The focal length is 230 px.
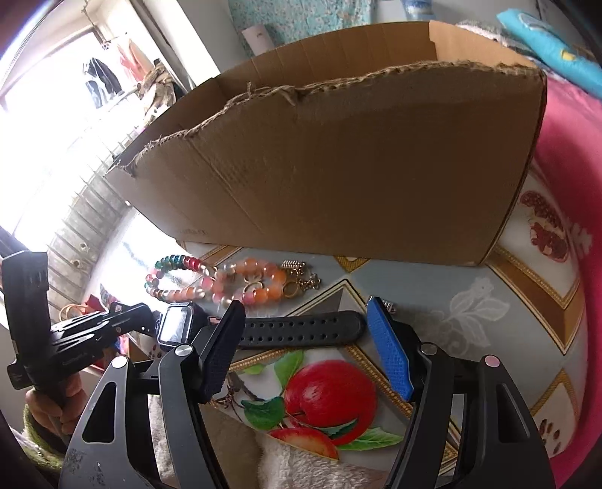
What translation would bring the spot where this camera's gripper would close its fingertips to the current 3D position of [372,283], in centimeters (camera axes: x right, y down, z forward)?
(3.7, -1.5, 0.1)

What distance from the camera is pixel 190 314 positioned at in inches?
5.78

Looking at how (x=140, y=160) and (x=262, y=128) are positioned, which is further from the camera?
(x=140, y=160)

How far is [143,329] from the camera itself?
16.1 cm

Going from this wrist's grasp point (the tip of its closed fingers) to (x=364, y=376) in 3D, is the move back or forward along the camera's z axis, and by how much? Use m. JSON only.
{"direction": "back", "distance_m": 0.027}

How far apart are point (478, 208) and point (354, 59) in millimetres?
227

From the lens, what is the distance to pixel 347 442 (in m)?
0.084

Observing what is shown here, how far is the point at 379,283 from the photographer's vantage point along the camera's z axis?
12.9cm

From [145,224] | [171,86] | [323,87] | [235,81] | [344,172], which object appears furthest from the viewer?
[171,86]

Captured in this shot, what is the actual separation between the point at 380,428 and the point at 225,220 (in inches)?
6.08

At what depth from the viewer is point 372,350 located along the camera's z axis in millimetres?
109

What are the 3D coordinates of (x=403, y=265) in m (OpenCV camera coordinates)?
(0.057, 0.011, 0.129)

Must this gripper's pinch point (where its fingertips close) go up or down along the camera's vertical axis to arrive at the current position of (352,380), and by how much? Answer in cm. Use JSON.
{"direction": "down", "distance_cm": 3.2}

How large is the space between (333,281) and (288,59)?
262 mm

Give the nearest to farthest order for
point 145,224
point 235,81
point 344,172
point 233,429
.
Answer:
1. point 344,172
2. point 233,429
3. point 235,81
4. point 145,224

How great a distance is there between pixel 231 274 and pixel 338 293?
0.282 feet

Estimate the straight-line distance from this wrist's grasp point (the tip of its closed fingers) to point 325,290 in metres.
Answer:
0.017

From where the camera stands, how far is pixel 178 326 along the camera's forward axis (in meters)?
0.144

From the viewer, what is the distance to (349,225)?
114 mm

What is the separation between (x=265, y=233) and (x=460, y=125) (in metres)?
0.125

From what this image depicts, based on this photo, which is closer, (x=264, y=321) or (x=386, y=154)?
(x=386, y=154)

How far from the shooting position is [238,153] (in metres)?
0.088

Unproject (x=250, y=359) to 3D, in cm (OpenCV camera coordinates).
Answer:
(-3.5, 7.0, 12.9)

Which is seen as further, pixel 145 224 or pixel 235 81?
pixel 145 224

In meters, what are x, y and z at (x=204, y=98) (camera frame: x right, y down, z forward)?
(-0.140, -0.202, 0.244)

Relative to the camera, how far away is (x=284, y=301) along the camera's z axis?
14.4 centimetres

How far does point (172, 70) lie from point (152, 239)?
6.347ft
